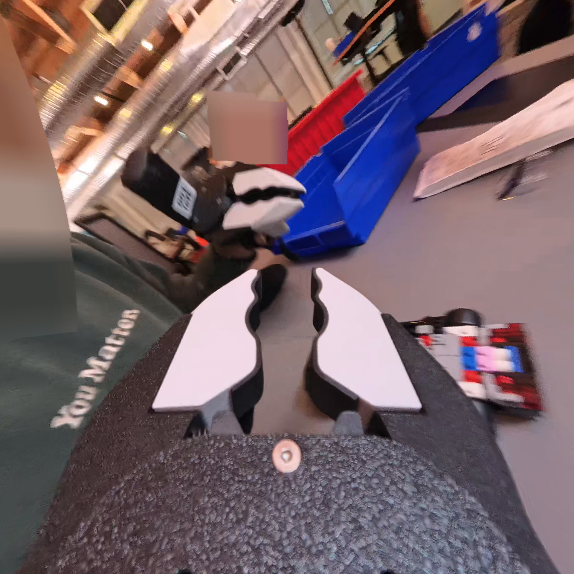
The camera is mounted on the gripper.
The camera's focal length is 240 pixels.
In the real scene, the point at (460,380) and the point at (159,70) are separated by 583 cm, point to point.
Of the point at (221,320) and the point at (114,289), the camera is farther from the point at (114,289).
From the viewpoint of this photo, the point at (159,70) is 405 cm away.
Between the point at (460,380) and the point at (402,14), the one that comes first in depth is the point at (460,380).
